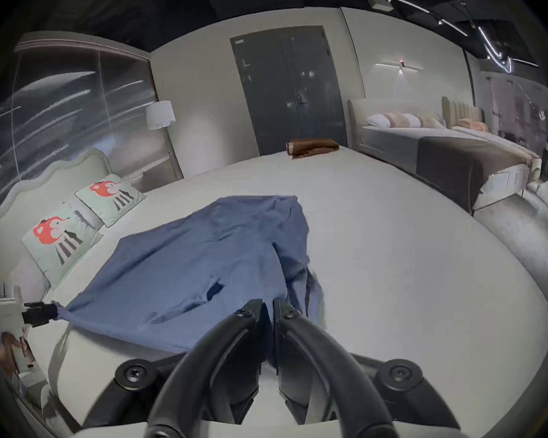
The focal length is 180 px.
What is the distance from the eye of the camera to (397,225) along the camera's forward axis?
29.6 cm

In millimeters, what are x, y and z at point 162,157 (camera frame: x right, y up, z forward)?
(-1662, 938, 2269)

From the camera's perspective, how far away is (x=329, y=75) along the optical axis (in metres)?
2.112

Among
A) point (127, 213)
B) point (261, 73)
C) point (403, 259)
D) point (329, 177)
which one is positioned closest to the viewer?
point (403, 259)

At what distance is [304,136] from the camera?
2.633 metres

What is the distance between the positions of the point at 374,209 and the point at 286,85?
271.4cm

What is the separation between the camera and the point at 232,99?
227.9 cm

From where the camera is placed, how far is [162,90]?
6.794ft

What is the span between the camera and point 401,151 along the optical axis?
4.930ft

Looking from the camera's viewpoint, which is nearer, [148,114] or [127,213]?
[127,213]

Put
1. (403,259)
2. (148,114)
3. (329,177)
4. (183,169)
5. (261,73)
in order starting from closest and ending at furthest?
1. (403,259)
2. (329,177)
3. (148,114)
4. (261,73)
5. (183,169)

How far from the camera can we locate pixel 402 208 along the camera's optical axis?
1.116ft

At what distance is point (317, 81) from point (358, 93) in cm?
69.2

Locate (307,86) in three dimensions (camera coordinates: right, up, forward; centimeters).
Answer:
(50.3, 200.4, 222.6)

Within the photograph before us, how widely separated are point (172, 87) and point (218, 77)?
2.590 ft

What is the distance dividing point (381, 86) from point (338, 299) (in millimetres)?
3459

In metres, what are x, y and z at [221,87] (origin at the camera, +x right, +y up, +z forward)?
(-0.782, 1.994, 2.171)

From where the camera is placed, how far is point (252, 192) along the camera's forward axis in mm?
606

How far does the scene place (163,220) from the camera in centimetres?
59.7

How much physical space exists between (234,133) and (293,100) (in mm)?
1044

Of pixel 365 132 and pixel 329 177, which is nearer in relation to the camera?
pixel 329 177

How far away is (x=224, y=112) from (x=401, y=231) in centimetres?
283.1

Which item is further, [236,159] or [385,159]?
[236,159]
